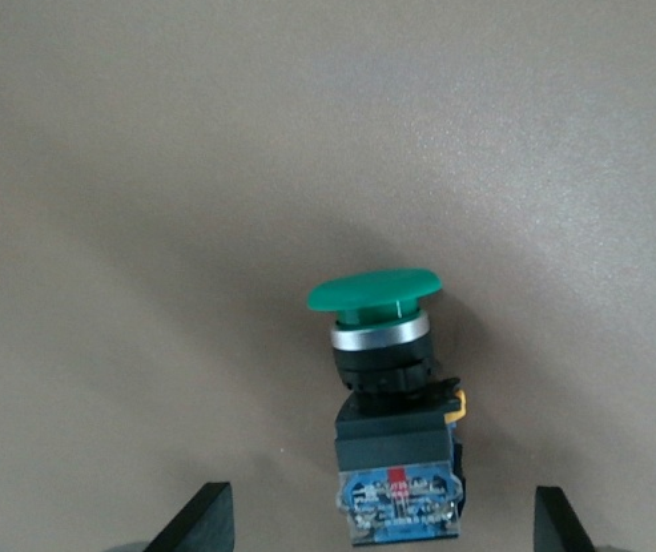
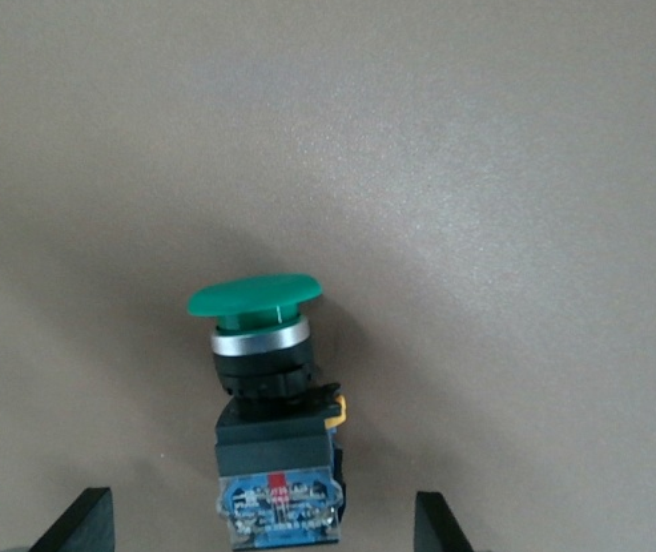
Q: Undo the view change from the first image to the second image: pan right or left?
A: Left
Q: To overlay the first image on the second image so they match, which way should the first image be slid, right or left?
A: Left
